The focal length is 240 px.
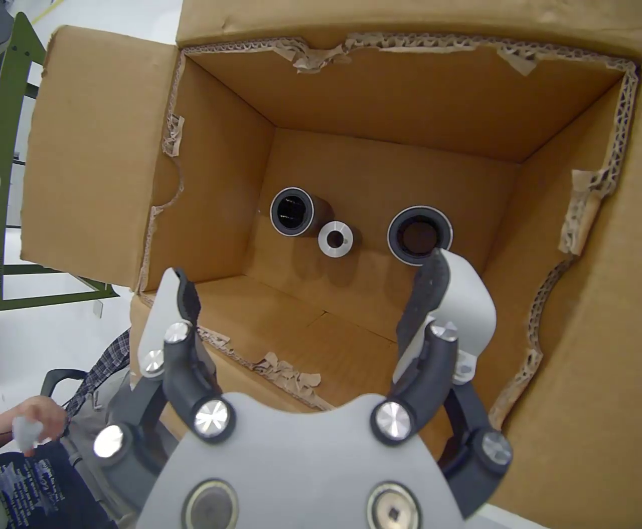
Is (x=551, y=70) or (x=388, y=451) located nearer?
(x=388, y=451)

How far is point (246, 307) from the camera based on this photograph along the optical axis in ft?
0.85

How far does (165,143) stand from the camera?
0.676ft

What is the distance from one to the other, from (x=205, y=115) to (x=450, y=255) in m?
0.25

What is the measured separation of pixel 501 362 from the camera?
135 mm

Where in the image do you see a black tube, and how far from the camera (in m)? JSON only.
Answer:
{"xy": [292, 211], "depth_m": 0.267}

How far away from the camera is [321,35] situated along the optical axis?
0.462 feet

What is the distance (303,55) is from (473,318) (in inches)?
7.28

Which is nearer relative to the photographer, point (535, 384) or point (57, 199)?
point (535, 384)

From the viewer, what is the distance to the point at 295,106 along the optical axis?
0.796ft

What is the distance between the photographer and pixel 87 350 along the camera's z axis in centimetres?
163.2

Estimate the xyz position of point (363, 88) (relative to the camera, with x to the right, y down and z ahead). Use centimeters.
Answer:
(3.9, -12.7, 17.5)

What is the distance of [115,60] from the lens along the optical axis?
0.608 ft

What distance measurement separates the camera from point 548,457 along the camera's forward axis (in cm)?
10.2

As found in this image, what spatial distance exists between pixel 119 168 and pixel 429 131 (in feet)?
0.92

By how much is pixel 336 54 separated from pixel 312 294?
0.814ft

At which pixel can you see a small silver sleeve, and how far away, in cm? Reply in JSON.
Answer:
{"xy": [336, 239], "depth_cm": 26.1}

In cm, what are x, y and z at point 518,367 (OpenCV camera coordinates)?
(10.7, 5.8, 11.5)
